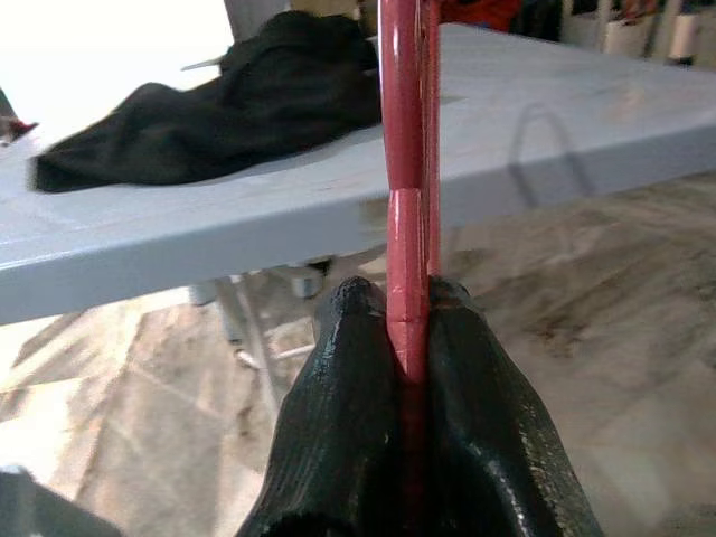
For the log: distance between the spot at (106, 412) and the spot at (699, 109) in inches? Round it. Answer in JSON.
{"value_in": 49}
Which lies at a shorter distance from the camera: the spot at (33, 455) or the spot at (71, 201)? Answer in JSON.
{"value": "spot at (71, 201)"}
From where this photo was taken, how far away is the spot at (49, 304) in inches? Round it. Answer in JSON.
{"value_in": 11}
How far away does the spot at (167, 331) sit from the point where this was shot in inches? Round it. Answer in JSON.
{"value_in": 52}
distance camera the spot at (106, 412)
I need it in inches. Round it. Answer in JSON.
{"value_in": 43}
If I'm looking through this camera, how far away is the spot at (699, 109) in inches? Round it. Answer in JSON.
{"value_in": 14}
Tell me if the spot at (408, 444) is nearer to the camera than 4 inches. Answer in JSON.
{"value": true}
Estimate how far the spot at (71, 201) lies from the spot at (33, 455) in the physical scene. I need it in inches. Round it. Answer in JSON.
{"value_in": 39}
